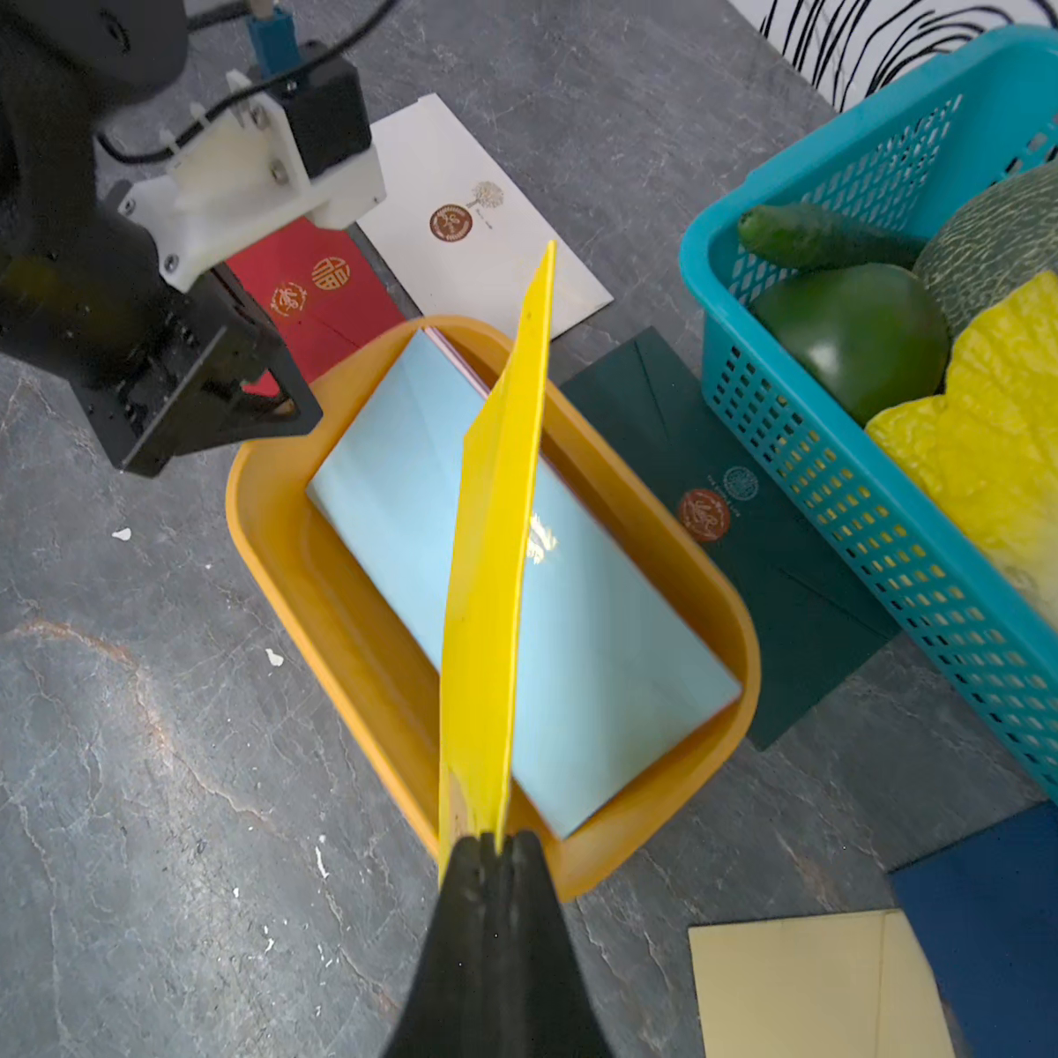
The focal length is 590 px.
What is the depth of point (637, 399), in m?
0.366
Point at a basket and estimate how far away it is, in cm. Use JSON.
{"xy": [1019, 100], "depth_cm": 32.5}
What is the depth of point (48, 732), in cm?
31.0
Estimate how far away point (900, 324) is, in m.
0.273
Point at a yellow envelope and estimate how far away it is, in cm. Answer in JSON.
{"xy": [820, 986], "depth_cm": 27.1}
